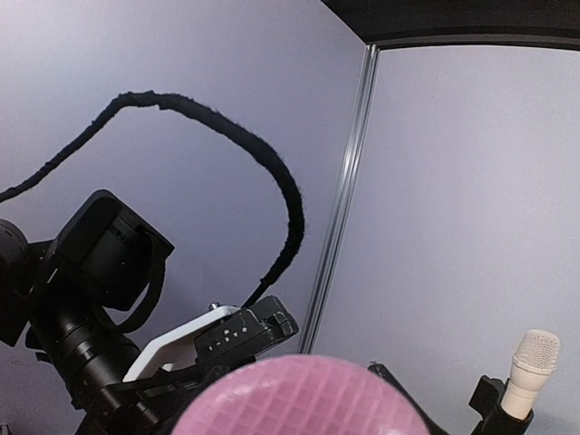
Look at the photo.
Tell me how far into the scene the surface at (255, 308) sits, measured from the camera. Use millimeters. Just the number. 150
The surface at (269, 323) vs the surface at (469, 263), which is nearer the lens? surface at (269, 323)
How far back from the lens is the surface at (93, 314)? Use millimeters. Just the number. 166
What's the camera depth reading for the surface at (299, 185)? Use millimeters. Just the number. 659
